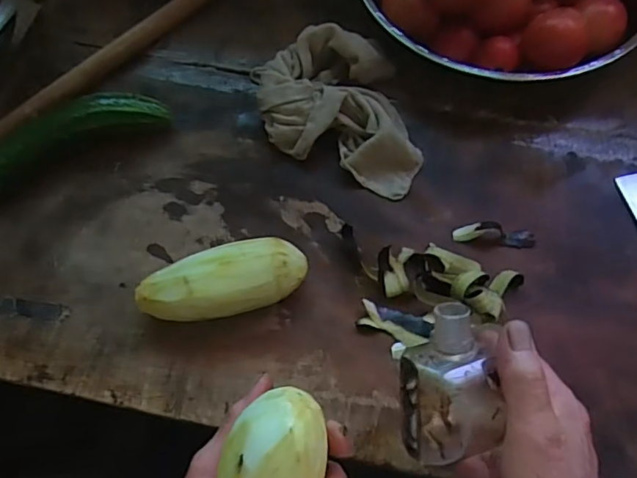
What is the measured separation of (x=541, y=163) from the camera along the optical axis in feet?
1.555

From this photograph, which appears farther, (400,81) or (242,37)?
(242,37)

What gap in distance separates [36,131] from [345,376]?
13.58 inches

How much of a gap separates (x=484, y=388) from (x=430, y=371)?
29mm

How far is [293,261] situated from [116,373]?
15.7 cm

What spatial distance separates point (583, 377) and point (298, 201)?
0.260 metres

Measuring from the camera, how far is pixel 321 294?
42.5 centimetres

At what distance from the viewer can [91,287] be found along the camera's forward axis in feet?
1.405

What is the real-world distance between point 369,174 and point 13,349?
1.039 feet

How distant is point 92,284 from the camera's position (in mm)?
430

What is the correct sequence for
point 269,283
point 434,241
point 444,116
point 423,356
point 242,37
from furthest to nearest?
point 242,37 > point 444,116 > point 434,241 > point 269,283 > point 423,356

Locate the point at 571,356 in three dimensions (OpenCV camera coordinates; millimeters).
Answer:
(187, 87, 394)

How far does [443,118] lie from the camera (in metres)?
0.492

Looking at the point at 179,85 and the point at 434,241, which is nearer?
the point at 434,241

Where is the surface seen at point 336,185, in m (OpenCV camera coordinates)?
(0.016, -0.047, 0.468)

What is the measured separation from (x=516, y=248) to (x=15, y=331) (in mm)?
405

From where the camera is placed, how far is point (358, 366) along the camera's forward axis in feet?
1.315

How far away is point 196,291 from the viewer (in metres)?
0.376

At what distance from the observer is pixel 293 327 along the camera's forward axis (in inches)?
16.39

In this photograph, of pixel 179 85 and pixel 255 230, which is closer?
pixel 255 230

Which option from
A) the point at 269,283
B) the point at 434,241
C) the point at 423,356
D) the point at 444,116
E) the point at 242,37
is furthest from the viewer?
the point at 242,37

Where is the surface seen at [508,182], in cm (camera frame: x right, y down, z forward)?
(16.6, -5.0, 46.6)

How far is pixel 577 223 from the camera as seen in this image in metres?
0.446
